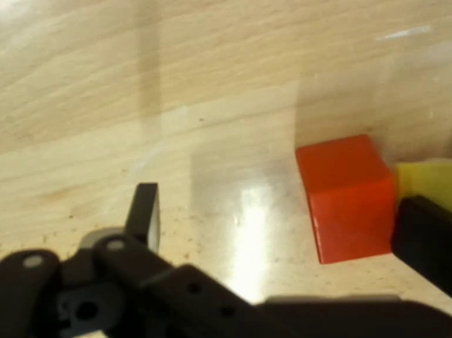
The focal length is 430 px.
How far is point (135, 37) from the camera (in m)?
0.150
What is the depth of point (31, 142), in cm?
17.3
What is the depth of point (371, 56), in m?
0.149
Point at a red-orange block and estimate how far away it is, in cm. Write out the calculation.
Pixel: (346, 174)
Edge pixels: (339, 139), (365, 256)
Size in pixels = √((365 - 339)² + (256 - 139)²) = 120 px
Real size ≈ 4.4 cm
Depth = focal length · real size / size in pixels = 430 · 4.4 / 120 = 15.8 cm
